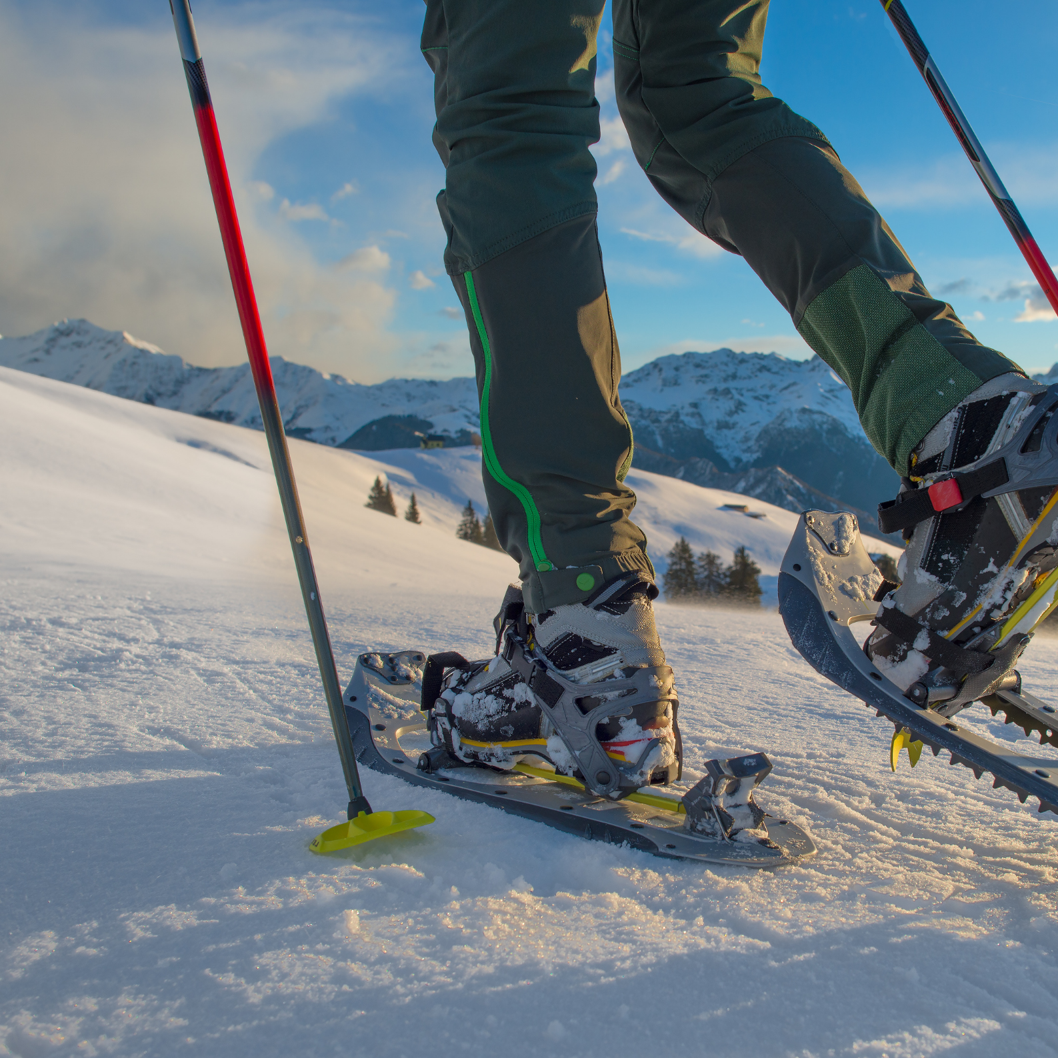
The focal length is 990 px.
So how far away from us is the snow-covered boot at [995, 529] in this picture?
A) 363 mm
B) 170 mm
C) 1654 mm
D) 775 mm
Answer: D
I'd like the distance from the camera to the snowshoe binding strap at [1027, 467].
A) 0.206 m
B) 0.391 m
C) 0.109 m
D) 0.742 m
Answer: D
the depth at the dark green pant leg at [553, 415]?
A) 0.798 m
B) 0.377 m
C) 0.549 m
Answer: A
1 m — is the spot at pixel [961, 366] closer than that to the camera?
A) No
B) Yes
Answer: B
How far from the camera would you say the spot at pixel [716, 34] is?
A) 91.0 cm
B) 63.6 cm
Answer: A
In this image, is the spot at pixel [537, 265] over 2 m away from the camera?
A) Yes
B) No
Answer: B
